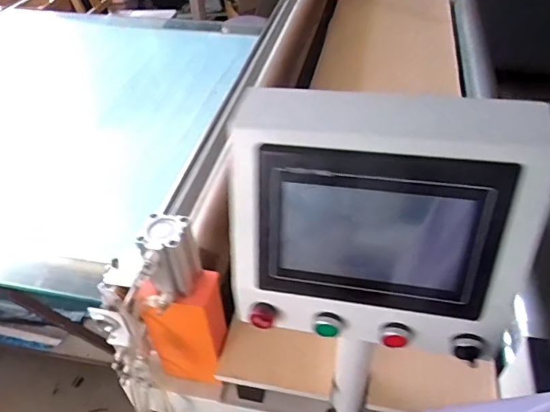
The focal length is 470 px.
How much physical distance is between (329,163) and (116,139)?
4.523ft

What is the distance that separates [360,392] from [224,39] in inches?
60.93

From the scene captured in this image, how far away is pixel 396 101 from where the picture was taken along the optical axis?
36.4 centimetres

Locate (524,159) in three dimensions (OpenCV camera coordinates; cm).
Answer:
(18.0, -3.4, 34.3)

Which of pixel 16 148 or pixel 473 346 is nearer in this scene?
pixel 473 346

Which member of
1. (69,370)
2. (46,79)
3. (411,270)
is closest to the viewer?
(411,270)

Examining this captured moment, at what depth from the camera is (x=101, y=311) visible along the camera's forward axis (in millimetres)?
628

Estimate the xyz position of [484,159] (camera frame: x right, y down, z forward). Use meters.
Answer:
(0.156, -0.034, 0.354)

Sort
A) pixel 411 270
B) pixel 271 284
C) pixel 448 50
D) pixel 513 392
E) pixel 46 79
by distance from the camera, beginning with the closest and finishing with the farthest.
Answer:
pixel 411 270
pixel 271 284
pixel 513 392
pixel 448 50
pixel 46 79

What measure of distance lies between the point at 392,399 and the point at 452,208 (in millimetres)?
364

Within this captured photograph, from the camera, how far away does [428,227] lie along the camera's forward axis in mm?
380

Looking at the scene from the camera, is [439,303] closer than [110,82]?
Yes

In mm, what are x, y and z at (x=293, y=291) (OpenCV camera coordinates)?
(17, 83, 442)

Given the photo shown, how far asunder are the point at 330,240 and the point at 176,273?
235 mm

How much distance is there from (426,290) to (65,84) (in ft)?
5.540

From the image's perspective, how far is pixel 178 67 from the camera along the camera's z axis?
1835 mm

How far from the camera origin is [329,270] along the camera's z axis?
424mm

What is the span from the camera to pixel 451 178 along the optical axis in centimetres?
36.0

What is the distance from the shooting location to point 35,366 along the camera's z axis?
1504 millimetres

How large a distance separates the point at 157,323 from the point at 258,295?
24.6 cm

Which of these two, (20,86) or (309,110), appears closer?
(309,110)

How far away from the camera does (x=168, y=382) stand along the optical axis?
722mm

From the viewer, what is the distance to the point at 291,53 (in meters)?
1.235
